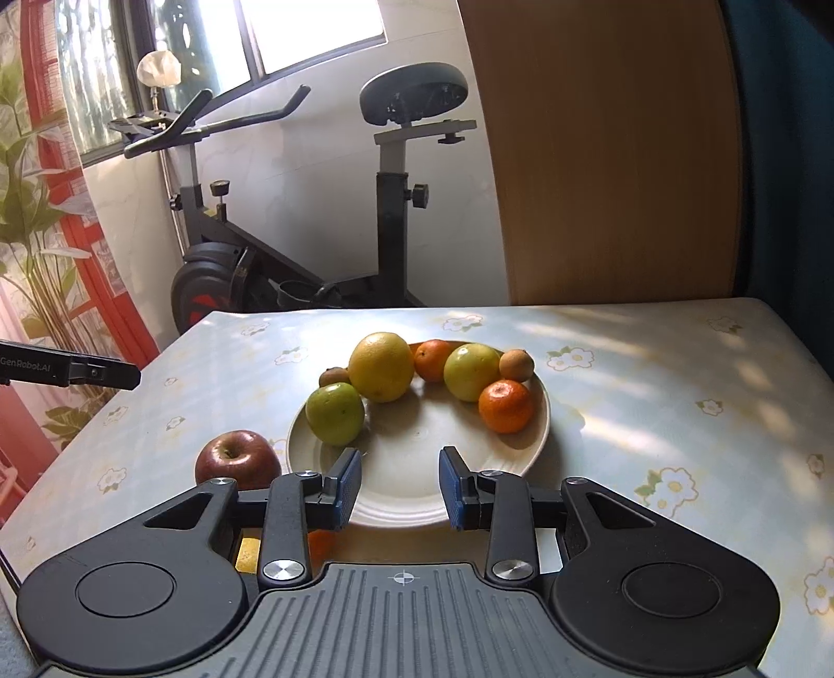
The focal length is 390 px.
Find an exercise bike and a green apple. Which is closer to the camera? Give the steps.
Exercise bike: at (392, 230), depth ≈ 81.2 cm
Green apple: at (335, 413), depth ≈ 28.8 cm
Comparison: 28.8 < 81.2
Answer: green apple
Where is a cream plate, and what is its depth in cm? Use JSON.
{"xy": [417, 485], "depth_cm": 25.8}
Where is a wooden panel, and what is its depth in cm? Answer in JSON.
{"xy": [600, 157], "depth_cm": 34.1}
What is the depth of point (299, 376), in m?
0.42
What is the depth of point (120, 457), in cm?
35.6
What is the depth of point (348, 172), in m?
1.04
